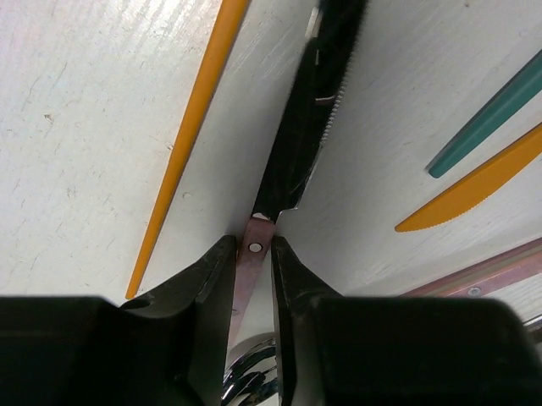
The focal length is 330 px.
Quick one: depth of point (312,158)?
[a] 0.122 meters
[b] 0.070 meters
a
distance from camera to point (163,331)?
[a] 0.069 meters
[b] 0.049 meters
b
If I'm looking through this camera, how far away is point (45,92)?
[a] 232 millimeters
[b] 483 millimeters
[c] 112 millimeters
c
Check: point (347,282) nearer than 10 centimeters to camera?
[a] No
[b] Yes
a
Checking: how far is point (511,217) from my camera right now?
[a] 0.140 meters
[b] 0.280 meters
a
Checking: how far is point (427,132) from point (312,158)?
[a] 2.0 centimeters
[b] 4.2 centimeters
b
